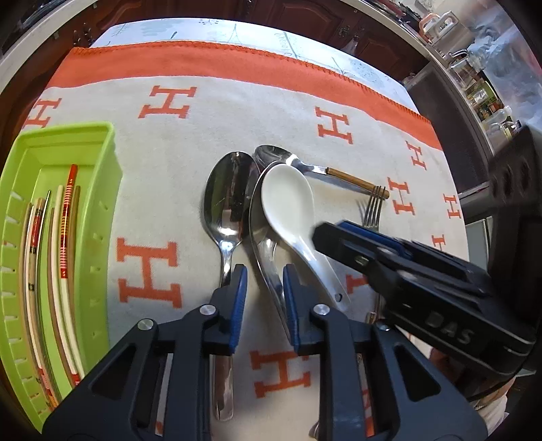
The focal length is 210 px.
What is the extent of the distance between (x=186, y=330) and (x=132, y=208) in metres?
0.102

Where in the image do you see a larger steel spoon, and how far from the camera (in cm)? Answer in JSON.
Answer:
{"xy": [227, 203], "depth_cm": 13.3}

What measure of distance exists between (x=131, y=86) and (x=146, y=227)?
152mm

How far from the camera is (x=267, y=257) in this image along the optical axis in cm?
14.1

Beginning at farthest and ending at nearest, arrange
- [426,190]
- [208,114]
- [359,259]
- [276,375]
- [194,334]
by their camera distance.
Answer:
[426,190], [208,114], [276,375], [359,259], [194,334]

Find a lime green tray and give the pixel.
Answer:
(68, 130)

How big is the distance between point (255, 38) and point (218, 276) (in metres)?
0.327

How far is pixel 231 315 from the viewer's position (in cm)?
7.7

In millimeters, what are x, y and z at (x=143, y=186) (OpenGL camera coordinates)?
(-90, 20, -134)

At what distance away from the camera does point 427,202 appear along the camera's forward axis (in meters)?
0.232

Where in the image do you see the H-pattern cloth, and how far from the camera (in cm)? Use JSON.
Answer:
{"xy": [190, 163], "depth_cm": 14.9}

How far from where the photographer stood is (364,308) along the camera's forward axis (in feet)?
0.512

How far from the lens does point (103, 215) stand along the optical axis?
0.103 metres

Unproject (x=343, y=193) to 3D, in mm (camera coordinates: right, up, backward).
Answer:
(71, 18, -182)

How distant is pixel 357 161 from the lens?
202 millimetres

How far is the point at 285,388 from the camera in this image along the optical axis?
0.119m

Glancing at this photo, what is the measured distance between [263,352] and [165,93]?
0.236 meters

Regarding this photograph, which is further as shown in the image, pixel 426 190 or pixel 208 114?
pixel 426 190

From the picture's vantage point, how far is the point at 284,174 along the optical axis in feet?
0.458
